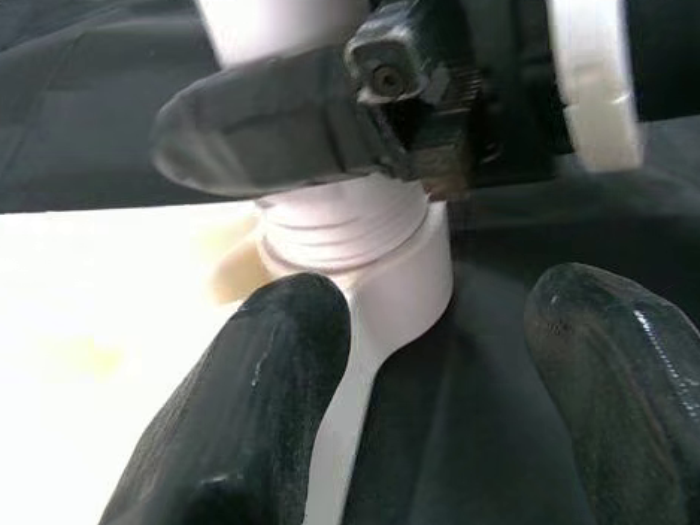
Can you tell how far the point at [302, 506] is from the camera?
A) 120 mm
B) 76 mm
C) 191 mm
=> B) 76 mm
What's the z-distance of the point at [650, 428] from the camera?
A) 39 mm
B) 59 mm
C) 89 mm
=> B) 59 mm
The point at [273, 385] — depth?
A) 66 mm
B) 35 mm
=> A) 66 mm
